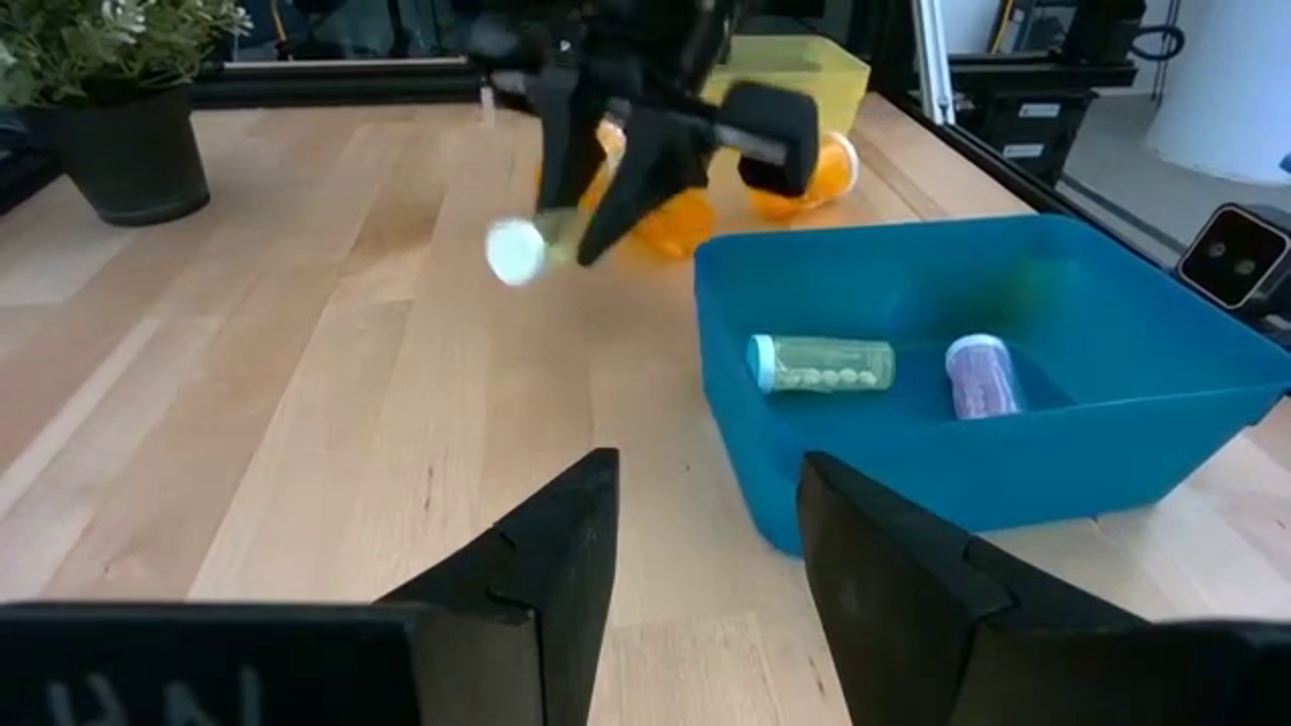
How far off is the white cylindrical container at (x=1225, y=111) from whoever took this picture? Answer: approximately 233.3 centimetres
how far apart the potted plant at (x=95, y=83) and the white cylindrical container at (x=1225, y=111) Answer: approximately 318.7 centimetres
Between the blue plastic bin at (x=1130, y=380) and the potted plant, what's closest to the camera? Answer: the blue plastic bin
